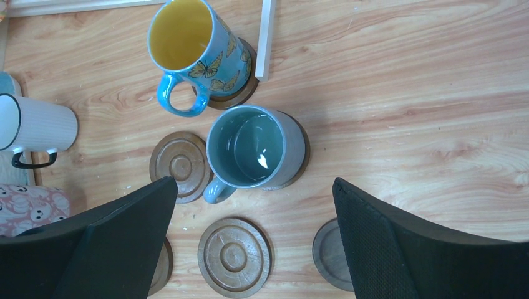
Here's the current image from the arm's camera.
Prompt: Does the handle at <217, 192> lie left or right of the jaws?
Response: Pretty sure it's left.

Prompt: how far left or right do the fingers have to go to be in line with the coaster at <234, 248>
Use cm.
Response: 3.3 centimetres to the left, approximately.

Prompt: Would the gripper still be short of the coaster at <234, 248> after advancing 7 centimetres in the direction it points?
Response: nope

Prompt: tcp to the grey-blue cup along the approach axis, how far
Use cm.
Response: It's 16.4 centimetres.

Prompt: Which way should I jog the tool to line it up with the white mug at <37, 121>, left or right?
Response: Going by the photo, left.

Prompt: Along the approach vector, what's the offset from the TCP to the white mug at <37, 121>? Use cm.
Response: 22.1 centimetres forward.

